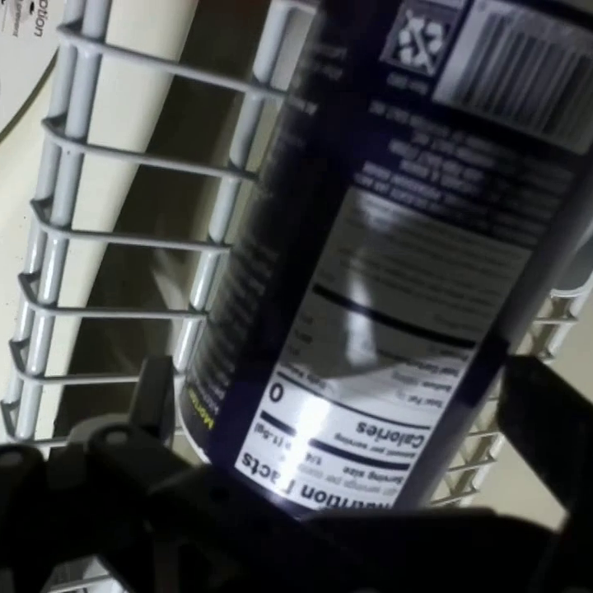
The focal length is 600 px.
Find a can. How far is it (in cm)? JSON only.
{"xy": [472, 105], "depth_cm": 11.6}
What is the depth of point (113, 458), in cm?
10.8
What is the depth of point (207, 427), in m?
0.166
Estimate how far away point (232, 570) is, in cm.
8.1
